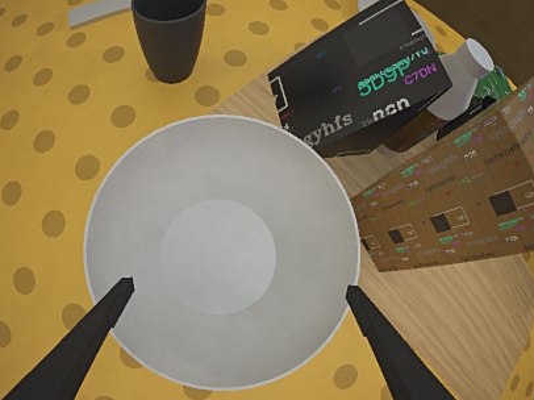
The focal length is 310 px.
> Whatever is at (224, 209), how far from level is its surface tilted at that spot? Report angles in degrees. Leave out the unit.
0
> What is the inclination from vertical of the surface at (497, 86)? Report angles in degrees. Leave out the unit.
90
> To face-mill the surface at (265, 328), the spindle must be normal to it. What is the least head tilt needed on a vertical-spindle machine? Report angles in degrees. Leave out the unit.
56
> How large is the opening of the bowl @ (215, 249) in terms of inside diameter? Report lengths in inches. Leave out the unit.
6.6
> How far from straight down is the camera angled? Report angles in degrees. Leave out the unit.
20
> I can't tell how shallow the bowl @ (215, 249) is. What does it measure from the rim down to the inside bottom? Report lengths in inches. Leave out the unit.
2.8
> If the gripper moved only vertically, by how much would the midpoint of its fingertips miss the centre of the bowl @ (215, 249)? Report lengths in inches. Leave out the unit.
1.0
